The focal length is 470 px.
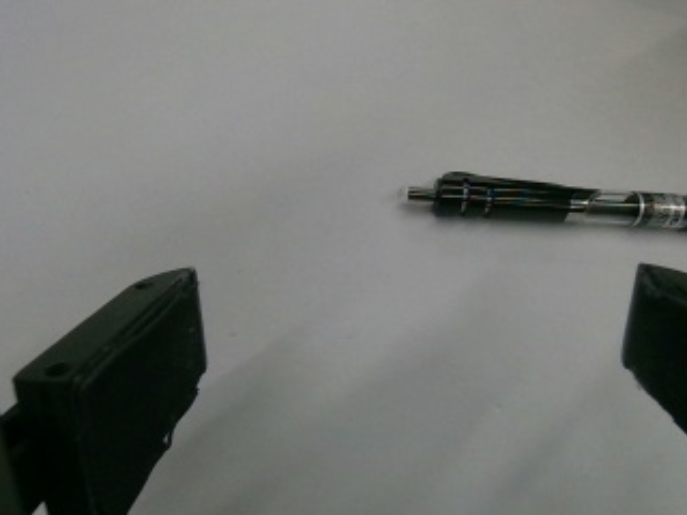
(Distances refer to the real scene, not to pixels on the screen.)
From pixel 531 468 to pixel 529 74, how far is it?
0.16 m

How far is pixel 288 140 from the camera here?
0.556 ft

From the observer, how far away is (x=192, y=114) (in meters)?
0.17

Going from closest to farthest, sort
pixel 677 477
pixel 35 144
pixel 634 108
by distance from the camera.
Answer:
pixel 677 477 → pixel 35 144 → pixel 634 108

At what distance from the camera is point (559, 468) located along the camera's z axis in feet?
0.36

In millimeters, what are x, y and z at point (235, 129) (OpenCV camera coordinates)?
(-39, -46, 171)

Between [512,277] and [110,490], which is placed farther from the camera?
[512,277]

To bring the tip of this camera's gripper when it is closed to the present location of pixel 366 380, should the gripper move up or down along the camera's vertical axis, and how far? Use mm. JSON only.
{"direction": "down", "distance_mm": 25}

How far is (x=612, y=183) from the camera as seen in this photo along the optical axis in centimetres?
16.5

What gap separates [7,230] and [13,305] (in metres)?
0.03

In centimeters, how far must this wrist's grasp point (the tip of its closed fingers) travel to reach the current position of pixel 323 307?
3.0

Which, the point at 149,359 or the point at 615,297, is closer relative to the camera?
the point at 149,359

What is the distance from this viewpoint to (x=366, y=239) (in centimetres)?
14.7

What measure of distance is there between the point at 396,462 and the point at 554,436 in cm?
4.1

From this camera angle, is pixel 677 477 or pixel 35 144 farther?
pixel 35 144

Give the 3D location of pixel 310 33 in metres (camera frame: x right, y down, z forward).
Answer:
(-0.015, -0.100, 0.208)

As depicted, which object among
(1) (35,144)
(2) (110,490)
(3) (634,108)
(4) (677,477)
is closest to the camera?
(2) (110,490)

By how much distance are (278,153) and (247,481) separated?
0.346 ft

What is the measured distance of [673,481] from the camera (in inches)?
4.33

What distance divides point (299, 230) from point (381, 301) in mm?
35

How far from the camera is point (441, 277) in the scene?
0.459ft

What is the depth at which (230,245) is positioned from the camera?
5.65 inches

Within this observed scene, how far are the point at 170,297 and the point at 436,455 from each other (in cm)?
7.4

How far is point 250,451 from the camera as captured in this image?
0.366 ft

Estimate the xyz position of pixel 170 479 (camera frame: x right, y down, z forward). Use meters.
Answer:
(-0.039, 0.051, 0.108)

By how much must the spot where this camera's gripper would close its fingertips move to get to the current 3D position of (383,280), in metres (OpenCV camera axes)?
(-0.003, -0.001, 0.026)

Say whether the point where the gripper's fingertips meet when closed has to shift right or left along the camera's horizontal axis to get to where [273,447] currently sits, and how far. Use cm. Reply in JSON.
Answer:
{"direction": "left", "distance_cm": 3.2}
